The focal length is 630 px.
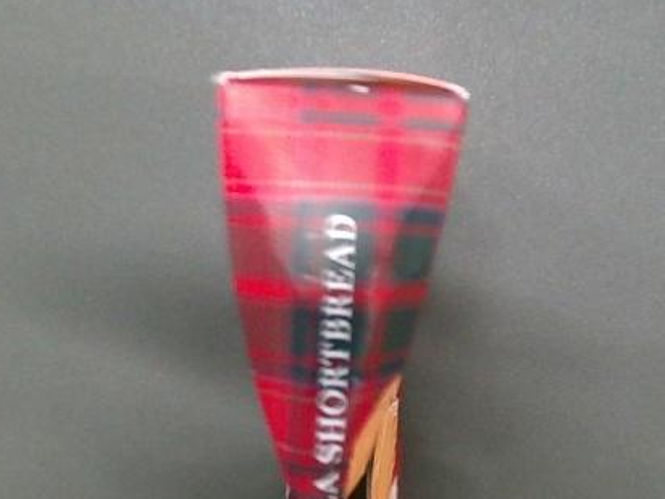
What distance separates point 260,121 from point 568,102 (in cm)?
13.4

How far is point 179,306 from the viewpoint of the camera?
0.726 feet

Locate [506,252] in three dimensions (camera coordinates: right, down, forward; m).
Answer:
(0.059, 0.001, 0.210)

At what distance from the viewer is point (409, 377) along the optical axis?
8.58 inches

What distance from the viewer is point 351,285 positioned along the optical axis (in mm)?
105

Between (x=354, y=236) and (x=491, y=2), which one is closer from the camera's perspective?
(x=354, y=236)

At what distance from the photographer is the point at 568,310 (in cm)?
21.0

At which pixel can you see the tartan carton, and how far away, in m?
(338, 247), 0.105 m

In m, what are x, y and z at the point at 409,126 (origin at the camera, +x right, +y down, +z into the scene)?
(0.013, -0.020, 0.105)

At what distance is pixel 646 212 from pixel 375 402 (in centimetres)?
14.1

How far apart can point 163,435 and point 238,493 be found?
0.035m

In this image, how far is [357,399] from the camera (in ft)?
0.353

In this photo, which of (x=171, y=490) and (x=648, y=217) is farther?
(x=171, y=490)

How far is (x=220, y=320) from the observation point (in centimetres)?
22.1

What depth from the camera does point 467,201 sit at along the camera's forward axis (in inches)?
8.22

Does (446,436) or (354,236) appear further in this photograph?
(446,436)

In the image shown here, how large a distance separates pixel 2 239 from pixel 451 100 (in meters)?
0.178

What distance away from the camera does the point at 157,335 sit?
0.223 meters
